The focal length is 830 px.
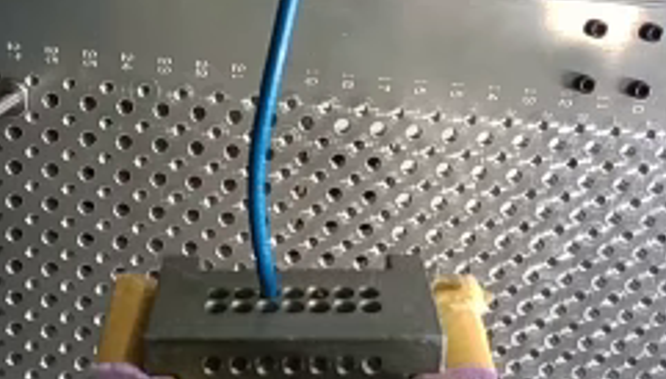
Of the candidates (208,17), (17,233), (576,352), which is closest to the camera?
(208,17)

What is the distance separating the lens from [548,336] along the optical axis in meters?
0.509

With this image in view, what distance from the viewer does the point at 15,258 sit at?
470mm

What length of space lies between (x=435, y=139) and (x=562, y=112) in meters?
0.070

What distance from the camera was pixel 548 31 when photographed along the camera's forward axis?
17.75 inches

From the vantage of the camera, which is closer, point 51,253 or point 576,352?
point 51,253

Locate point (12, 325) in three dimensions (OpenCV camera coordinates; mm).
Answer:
(-190, 80, 485)

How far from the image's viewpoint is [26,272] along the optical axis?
1.551ft

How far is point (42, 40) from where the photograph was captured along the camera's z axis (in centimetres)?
43.4

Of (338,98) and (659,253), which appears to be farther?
(659,253)

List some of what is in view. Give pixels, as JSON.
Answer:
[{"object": "grey rectangular connector", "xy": [288, 300]}, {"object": "smooth blue cable", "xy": [283, 34]}]

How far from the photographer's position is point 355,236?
480mm

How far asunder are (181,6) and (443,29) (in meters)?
0.139

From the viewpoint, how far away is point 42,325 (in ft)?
1.587

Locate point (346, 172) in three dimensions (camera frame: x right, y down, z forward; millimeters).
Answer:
(8, -9, 468)

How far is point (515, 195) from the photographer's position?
0.479 meters

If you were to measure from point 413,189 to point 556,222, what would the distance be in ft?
0.282

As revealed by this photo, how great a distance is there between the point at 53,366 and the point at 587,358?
12.67 inches
